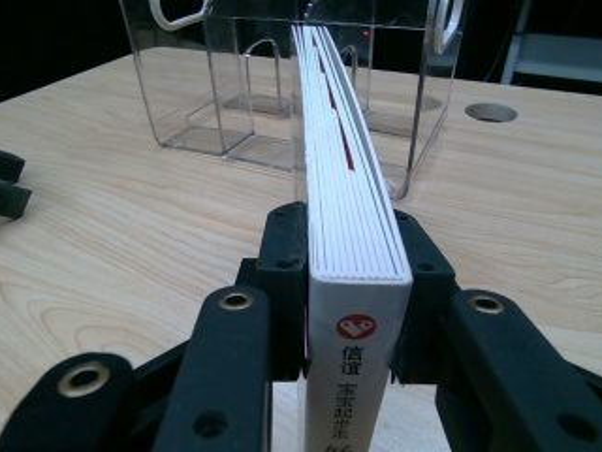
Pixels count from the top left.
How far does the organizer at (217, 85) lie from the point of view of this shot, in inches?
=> The organizer at (217, 85) sits about 12.5 in away.
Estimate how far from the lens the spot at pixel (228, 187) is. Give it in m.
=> I'd say 0.324 m.
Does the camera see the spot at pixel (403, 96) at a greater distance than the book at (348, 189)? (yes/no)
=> Yes.
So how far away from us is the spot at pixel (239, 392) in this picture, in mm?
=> 52 mm, roughly.
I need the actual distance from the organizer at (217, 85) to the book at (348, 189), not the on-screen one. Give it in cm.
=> Around 25.9 cm, point to point.
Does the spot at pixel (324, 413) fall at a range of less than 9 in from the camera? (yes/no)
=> Yes.
